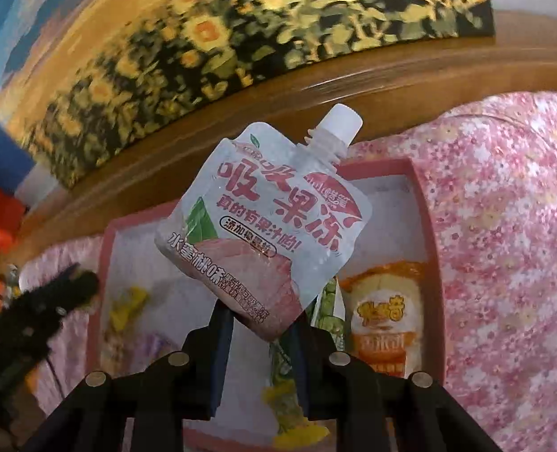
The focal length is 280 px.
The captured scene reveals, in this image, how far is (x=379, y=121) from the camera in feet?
0.58

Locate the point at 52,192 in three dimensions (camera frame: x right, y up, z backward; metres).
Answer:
(-0.375, 0.061, -0.341)

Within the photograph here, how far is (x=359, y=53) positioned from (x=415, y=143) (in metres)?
0.08

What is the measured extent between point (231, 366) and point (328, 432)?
8.2 centimetres

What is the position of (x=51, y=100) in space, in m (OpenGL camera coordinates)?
(-0.221, 0.129, -0.181)

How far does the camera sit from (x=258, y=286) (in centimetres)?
9.7

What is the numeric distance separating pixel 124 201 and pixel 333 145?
21.7 cm

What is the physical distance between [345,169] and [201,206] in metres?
0.10

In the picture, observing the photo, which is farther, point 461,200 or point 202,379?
point 461,200

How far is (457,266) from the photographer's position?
143 millimetres

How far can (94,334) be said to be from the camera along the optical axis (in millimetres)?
208

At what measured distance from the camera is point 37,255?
30.9cm

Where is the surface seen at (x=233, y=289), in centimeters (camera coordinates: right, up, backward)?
(-1.6, -2.3, -9.6)

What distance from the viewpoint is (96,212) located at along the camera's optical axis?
25.1 cm

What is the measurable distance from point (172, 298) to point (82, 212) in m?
0.16

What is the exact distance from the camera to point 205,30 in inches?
6.05

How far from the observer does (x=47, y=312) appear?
0.400 feet

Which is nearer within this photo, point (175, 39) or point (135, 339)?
point (175, 39)

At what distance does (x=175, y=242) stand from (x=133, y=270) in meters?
0.19

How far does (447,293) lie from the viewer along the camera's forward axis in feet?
0.46

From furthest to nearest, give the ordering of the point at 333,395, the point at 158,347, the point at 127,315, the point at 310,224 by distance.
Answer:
the point at 127,315 → the point at 158,347 → the point at 310,224 → the point at 333,395

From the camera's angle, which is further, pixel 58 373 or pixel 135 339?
pixel 58 373

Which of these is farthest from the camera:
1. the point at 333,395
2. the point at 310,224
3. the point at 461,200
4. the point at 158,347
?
the point at 158,347
